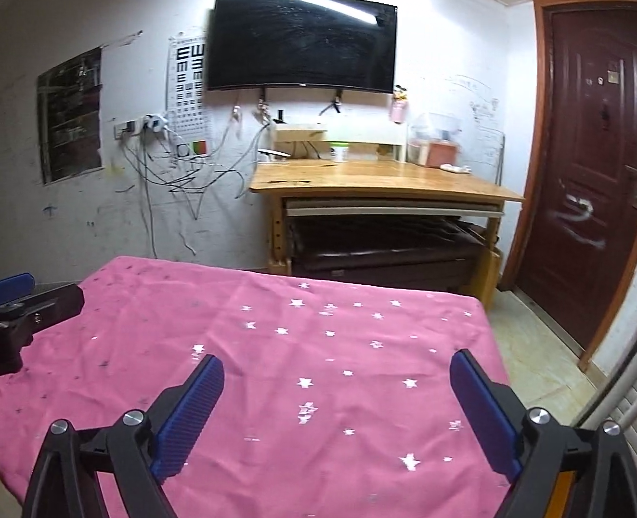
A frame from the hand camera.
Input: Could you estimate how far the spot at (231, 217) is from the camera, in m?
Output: Roughly 1.615 meters from the viewpoint.
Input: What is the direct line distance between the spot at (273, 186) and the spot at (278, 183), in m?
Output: Approximately 0.037 meters.
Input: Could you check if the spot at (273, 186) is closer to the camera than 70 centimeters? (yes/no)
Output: No.
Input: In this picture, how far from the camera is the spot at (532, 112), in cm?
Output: It's roughly 131.3 centimeters from the lens.
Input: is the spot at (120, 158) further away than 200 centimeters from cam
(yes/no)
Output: No.
